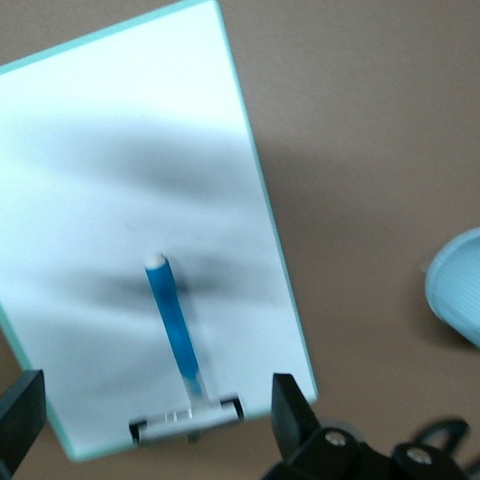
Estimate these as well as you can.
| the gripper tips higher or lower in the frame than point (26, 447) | higher |
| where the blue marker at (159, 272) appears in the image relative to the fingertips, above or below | above |
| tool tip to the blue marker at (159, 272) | 12 cm |
